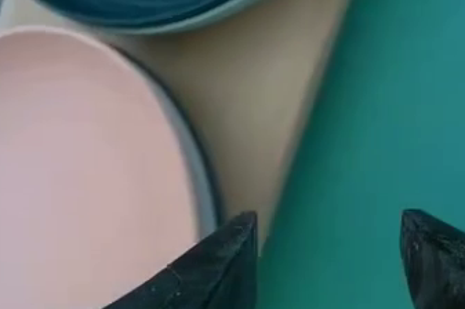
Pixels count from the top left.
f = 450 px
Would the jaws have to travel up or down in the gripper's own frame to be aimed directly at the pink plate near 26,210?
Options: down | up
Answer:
down
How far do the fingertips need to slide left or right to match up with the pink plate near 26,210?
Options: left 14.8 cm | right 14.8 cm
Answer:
left 14.8 cm
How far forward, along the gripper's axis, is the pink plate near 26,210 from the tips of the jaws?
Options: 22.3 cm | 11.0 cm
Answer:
11.0 cm
